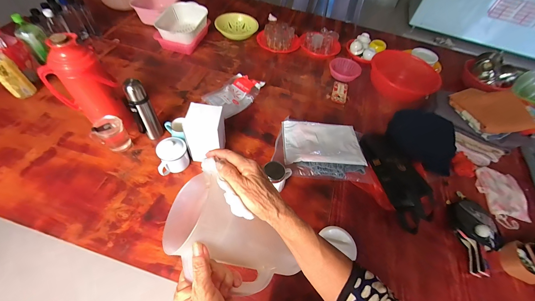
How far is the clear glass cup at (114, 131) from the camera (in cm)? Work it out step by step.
Edges: (96, 121), (131, 145)
Actual span: about 15.3 cm
Apparent span = sqrt((131 - 96)^2 + (145 - 121)^2) = 42 px
Focal length: about 230 px
Distance from the camera = focal length * actual span / apparent span = 230 * 15.3 / 42 = 83.8 cm
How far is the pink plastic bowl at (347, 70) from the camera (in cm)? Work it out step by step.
Edges: (329, 69), (361, 69)
Actual span: about 17.2 cm
Apparent span = 361 - 329 = 32 px
Distance from the camera = focal length * actual span / apparent span = 230 * 17.2 / 32 = 123.6 cm
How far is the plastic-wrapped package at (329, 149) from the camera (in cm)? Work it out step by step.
Edges: (283, 152), (366, 160)
Actual span: about 32.8 cm
Apparent span = sqrt((366 - 283)^2 + (160 - 152)^2) = 83 px
Distance from the camera = focal length * actual span / apparent span = 230 * 32.8 / 83 = 90.9 cm
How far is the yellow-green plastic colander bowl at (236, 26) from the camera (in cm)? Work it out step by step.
Edges: (213, 22), (258, 28)
Actual span: about 27.3 cm
Apparent span = sqrt((258 - 213)^2 + (28 - 22)^2) = 45 px
Distance from the camera = focal length * actual span / apparent span = 230 * 27.3 / 45 = 139.5 cm
